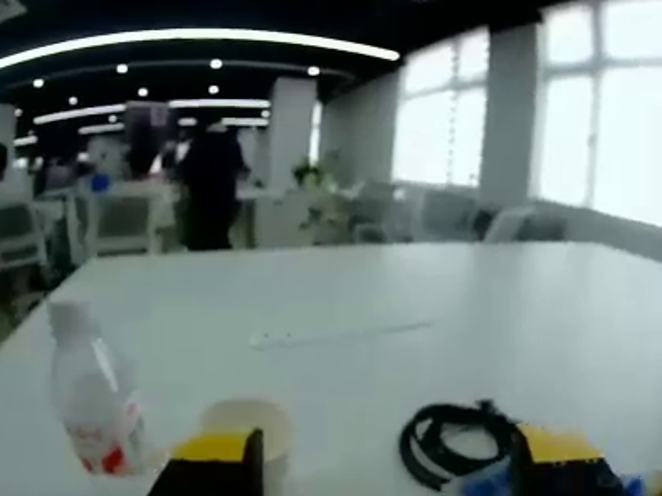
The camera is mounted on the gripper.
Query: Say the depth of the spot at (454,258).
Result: 1.1 m.
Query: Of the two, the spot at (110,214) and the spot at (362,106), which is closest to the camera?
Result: The spot at (110,214).
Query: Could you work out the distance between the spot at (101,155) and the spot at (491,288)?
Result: 5.7 m.
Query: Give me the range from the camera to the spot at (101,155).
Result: 4.5 m.
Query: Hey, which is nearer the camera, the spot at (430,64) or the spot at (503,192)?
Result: The spot at (503,192).
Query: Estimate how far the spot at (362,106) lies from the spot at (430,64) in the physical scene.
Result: 1.8 m.
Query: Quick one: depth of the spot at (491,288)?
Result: 0.8 m.
